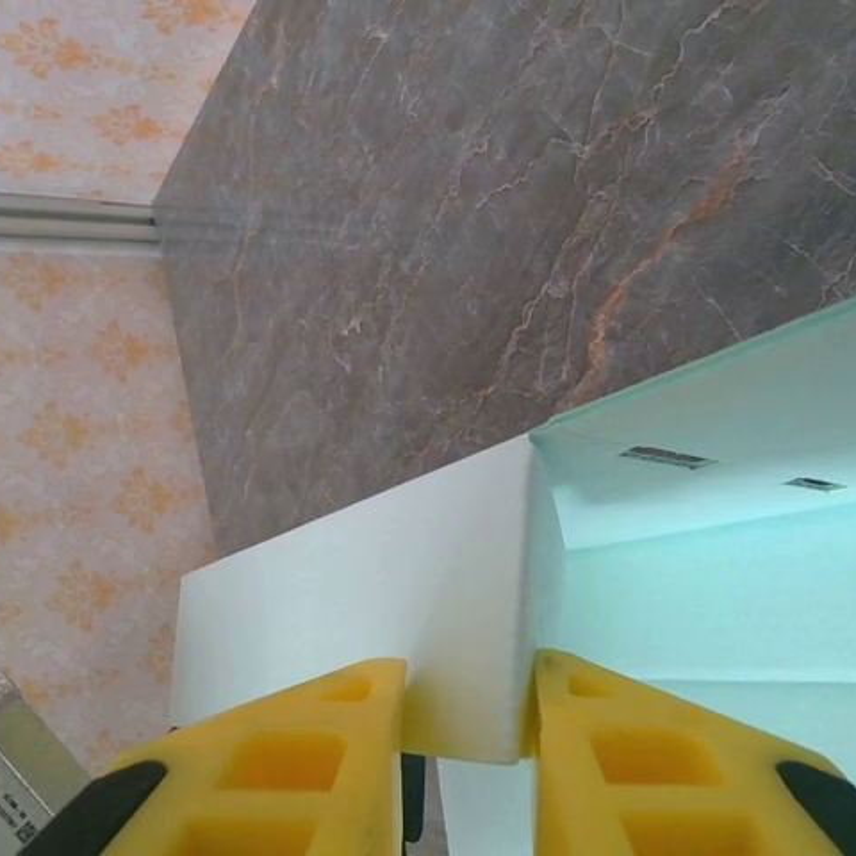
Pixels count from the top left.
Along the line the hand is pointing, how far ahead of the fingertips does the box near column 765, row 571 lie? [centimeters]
about 7.6 cm
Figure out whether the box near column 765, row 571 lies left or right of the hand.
right
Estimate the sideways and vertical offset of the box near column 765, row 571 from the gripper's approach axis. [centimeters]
right 7.7 cm, then down 4.1 cm
